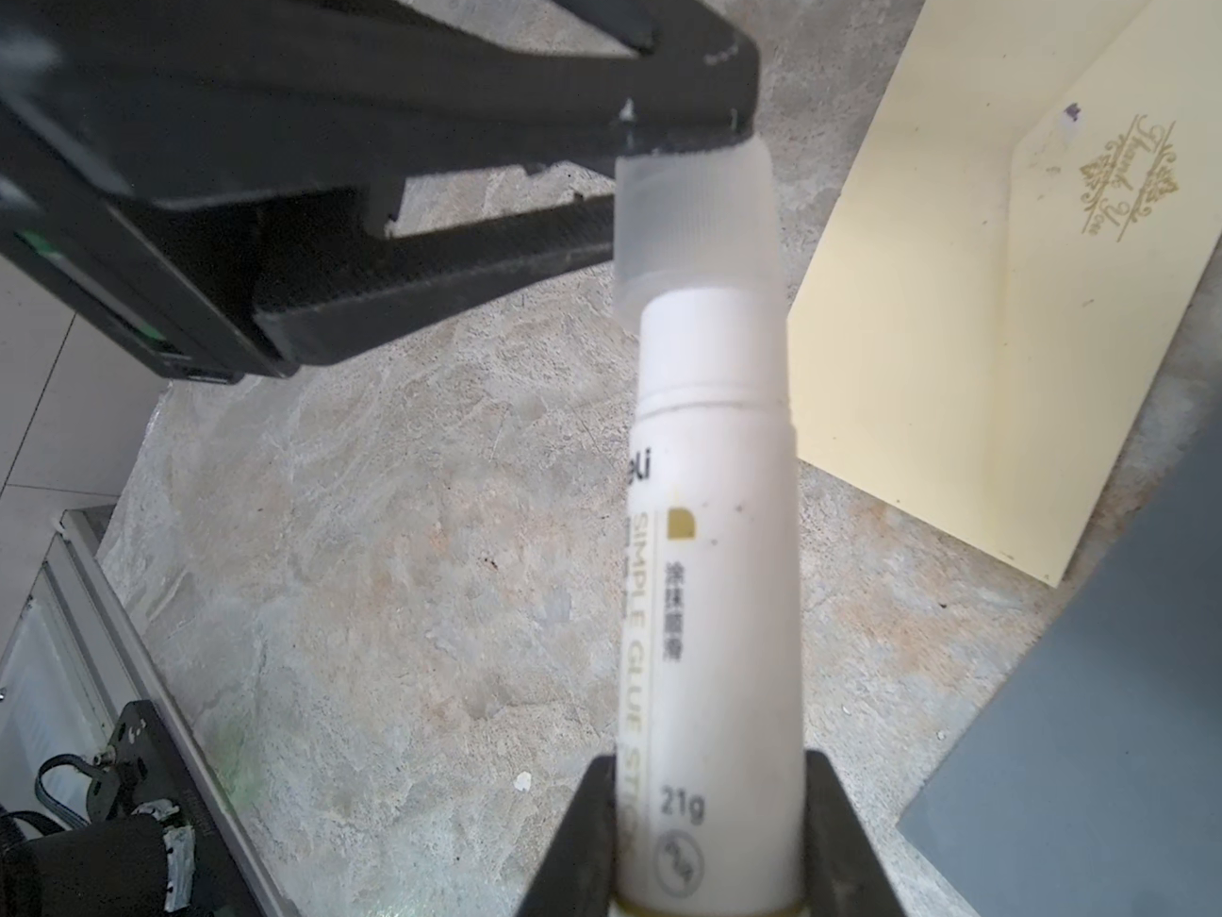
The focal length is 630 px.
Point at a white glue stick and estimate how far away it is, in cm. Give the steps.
Location: (717, 553)
Endpoints: (627, 544), (799, 544)
Apparent size = 799 − 627 = 172 px
Physical size ≈ 2.1 cm
Distance from the camera = focal length × physical size ÷ apparent size = 630 × 2.1 ÷ 172 = 7.7 cm
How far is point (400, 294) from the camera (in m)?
0.102
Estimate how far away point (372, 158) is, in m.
0.075
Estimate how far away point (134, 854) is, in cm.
31.5
